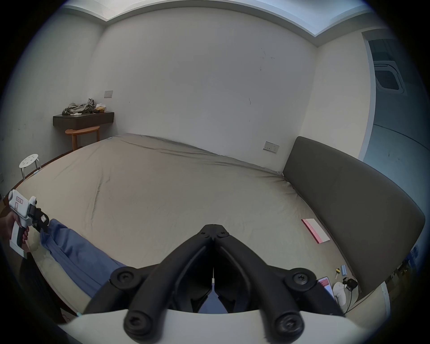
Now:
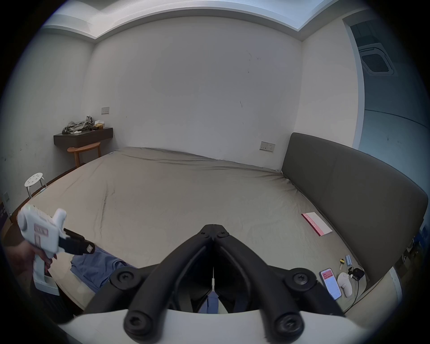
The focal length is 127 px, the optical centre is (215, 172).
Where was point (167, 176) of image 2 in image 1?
[167, 167]
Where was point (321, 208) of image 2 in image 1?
[320, 215]
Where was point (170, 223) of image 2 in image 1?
[167, 219]
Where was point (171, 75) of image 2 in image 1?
[181, 64]
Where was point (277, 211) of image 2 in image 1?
[278, 214]
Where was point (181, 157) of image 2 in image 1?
[182, 149]
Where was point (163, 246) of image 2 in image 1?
[159, 244]
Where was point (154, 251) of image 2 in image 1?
[149, 249]
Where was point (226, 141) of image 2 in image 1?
[230, 137]
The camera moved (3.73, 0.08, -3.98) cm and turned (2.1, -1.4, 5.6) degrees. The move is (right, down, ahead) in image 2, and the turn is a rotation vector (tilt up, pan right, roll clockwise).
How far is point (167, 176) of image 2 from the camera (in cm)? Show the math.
Same point in image 1: (167, 167)
Lens distortion: small
Corrected for the turn = (167, 167) rotated by (-2.1, 1.4, -5.6) degrees = (170, 176)
Parallax in x = 170 - 167 = 3 px, too small to triangulate
Depth by eye ~ 87.8 cm
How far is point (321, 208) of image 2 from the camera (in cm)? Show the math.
Same point in image 1: (320, 215)
Lens distortion: too large to triangulate
Depth by eye ~ 69.9 cm
